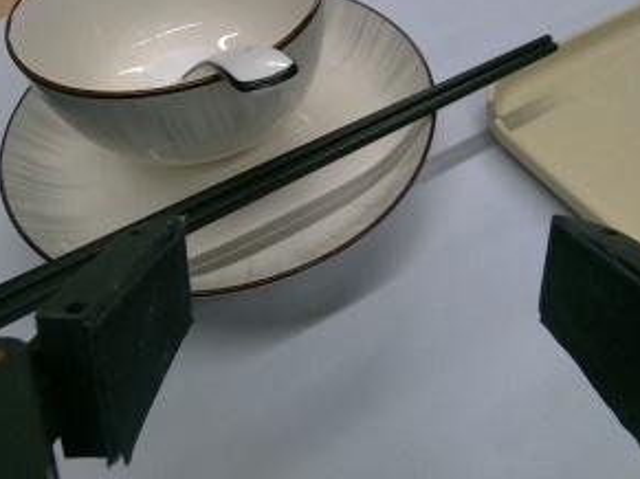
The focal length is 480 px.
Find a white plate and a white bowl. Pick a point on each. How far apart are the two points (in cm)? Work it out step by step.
White plate: pixel (78, 192), depth ≈ 20.7 cm
White bowl: pixel (126, 14), depth ≈ 20.8 cm
Difference across the image ≈ 8.1 cm
Depth difference = 20.8 - 20.7 = 0.1 cm
Total distance = √(difference across the image² + depth difference²) = √(8.1² + 0.1²) = 8.1 cm
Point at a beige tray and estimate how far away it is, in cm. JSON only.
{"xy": [638, 121], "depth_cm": 21.7}
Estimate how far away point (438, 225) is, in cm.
19.6
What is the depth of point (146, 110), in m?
0.149
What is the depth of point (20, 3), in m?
0.181
